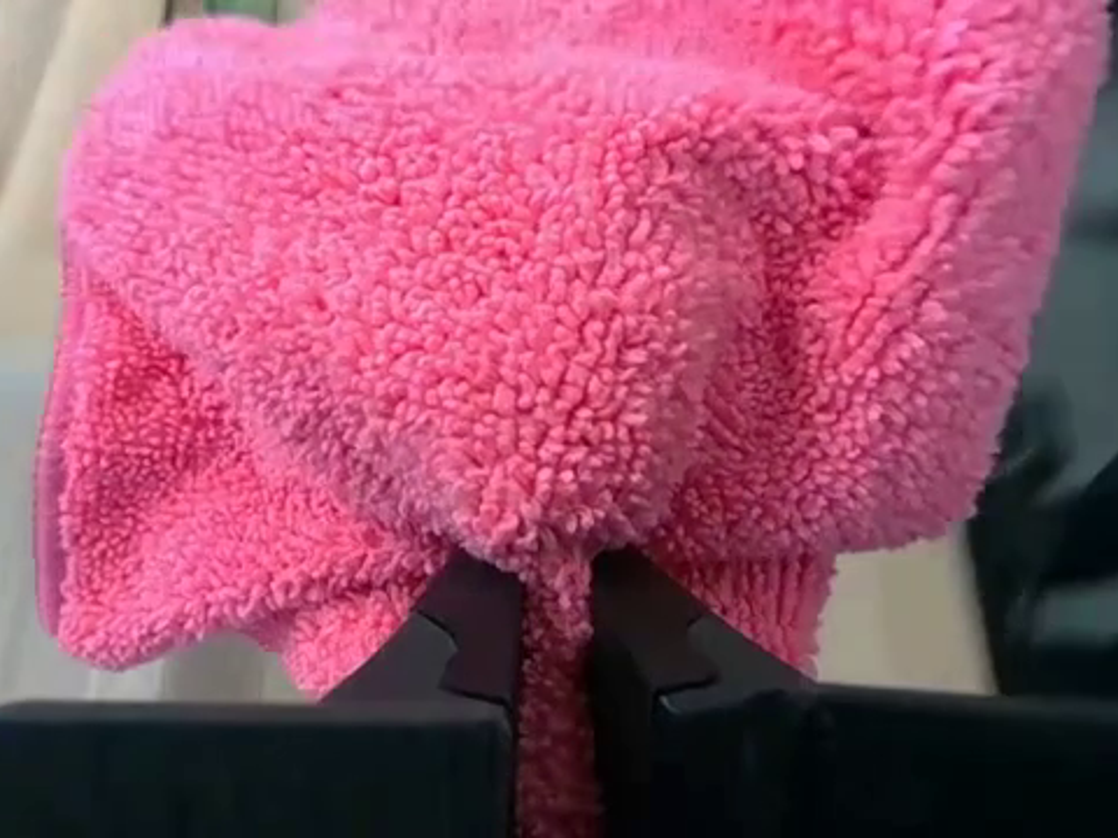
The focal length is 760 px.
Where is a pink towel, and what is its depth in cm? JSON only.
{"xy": [553, 275], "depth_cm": 9.5}
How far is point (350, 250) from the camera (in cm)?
10.5
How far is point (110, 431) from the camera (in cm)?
12.1
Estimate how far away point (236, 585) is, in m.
0.116
